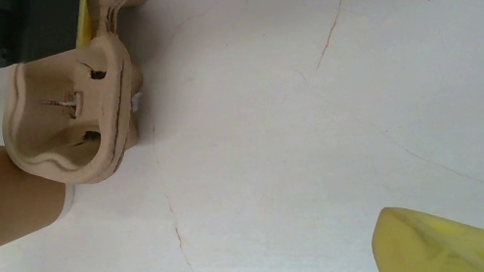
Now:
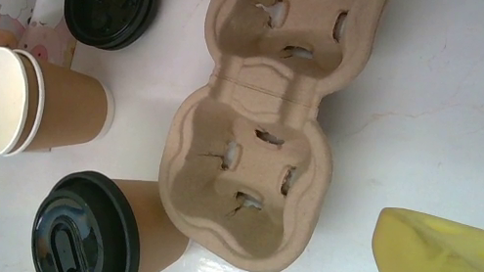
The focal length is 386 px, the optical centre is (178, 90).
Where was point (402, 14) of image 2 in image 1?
out of view
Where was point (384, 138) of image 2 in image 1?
[185, 39]
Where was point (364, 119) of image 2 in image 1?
[168, 30]
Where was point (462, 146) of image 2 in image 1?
[236, 21]
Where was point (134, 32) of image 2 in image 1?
out of view
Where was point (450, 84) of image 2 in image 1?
out of view
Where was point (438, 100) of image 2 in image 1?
out of view
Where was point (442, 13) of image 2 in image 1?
out of view
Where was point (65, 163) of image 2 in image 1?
out of view
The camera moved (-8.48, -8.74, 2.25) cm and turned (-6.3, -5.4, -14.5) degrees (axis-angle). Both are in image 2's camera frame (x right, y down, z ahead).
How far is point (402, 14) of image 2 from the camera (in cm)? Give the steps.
In image 1: out of view, so can't triangulate
Depth by eye ≈ 23.6 cm
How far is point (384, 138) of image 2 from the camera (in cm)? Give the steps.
In image 1: (185, 39)
Lens distortion: small
Corrected for the turn = (185, 39) rotated by (6.3, 5.4, 14.5) degrees = (240, 3)
Disparity in x = 240 - 384 = -144 px
Pixels from centre = 240 - 178 = 62 px
Depth = (focal length * move right - pixels from centre * move ahead) / disparity = (386 * (-8.48) - 62 * 2.25) / (-144) = (-3273.28 - 139.5) / (-144) = -3412.78 / (-144) = 23.7 cm
